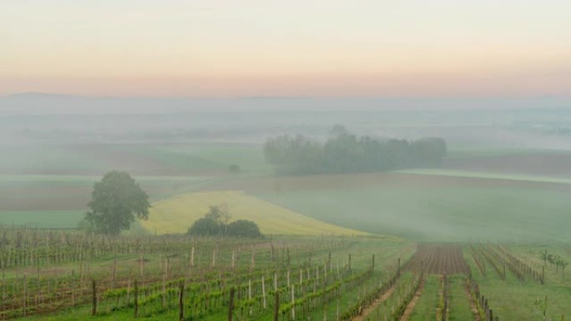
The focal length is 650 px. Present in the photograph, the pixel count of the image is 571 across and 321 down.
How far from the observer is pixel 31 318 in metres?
27.5

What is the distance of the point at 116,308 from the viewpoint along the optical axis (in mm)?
30125

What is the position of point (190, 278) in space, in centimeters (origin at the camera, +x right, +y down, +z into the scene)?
(-565, 707, 3894)

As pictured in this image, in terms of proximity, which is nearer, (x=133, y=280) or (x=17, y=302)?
(x=17, y=302)

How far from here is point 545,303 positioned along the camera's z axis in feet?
117

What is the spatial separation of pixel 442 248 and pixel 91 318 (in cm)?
5160

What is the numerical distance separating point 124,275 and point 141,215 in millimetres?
39600

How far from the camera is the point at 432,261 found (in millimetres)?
59312

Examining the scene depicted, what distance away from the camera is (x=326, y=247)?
67688 mm

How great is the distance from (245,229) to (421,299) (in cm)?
3917

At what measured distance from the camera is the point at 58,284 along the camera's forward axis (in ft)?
119

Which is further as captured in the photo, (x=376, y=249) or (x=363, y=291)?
(x=376, y=249)

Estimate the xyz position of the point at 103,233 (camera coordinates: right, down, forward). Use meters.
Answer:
(-20.43, 8.14, 73.12)

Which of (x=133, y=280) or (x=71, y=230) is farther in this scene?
(x=71, y=230)

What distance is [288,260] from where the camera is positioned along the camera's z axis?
4997 cm

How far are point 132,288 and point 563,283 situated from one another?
3137 cm

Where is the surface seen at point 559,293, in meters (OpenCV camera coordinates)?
(18.08, 8.75, 43.03)

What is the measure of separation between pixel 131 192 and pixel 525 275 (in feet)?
145

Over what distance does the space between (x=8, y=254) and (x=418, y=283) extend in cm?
2896

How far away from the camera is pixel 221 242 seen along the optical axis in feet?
215

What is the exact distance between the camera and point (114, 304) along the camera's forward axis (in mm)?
31016

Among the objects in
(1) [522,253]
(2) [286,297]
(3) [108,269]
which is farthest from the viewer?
(1) [522,253]

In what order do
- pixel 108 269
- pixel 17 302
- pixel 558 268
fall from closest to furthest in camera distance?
pixel 17 302, pixel 108 269, pixel 558 268
